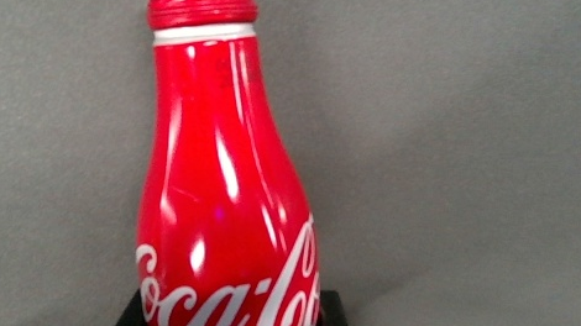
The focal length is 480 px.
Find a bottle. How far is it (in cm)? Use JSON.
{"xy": [226, 259], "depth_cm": 11.3}
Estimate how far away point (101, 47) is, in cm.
14.4
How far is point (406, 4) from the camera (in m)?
0.148
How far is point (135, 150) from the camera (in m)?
0.151
